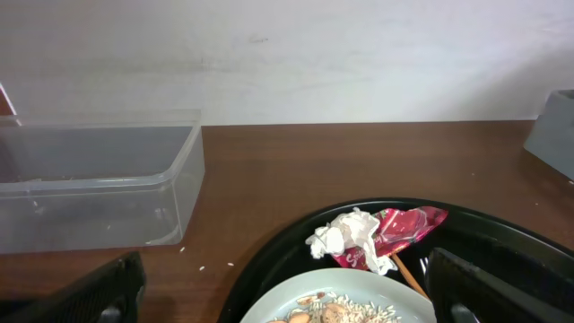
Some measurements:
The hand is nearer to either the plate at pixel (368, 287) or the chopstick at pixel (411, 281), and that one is the plate.
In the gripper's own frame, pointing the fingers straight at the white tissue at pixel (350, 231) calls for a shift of 6.3 centimetres to the right and 11.7 centimetres down.
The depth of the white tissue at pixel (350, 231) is 28.9 centimetres.
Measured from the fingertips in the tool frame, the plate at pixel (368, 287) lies 7.3 centimetres to the right, 14.2 centimetres down and 11.3 centimetres forward.
